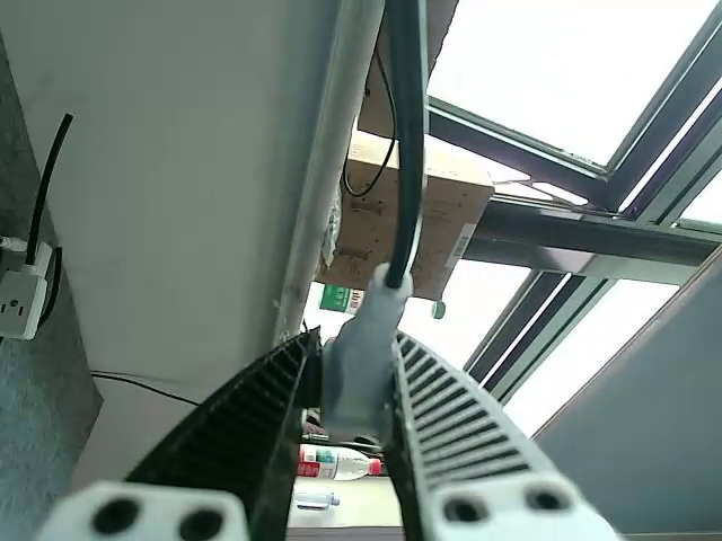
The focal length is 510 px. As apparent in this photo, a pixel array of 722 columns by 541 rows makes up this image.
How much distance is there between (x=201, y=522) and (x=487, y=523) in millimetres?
39

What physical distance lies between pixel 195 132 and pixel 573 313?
68.8 centimetres

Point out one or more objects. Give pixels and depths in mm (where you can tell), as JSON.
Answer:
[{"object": "black cord", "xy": [405, 135]}, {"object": "white plug", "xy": [363, 384], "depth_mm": 111}]

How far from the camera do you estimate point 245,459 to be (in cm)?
8.6

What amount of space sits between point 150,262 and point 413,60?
526 mm

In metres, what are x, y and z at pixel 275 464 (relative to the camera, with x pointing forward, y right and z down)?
(0.087, -0.014, 0.033)

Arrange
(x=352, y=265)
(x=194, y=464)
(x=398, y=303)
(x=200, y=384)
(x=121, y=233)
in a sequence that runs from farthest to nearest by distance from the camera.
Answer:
(x=200, y=384), (x=352, y=265), (x=121, y=233), (x=398, y=303), (x=194, y=464)

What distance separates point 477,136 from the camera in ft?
2.442

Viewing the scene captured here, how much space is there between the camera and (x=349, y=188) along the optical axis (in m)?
0.543

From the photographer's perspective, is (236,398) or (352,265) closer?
(236,398)

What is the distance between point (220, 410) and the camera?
9.8 centimetres

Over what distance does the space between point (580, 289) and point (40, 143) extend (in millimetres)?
743

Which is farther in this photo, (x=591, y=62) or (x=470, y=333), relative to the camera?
(x=470, y=333)

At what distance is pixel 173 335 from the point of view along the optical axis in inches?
25.56

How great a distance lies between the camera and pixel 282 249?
1.776 feet

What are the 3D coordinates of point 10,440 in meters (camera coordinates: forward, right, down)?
(0.466, -0.321, 0.154)

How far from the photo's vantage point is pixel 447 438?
0.279 feet

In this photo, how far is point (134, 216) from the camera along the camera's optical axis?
504 mm
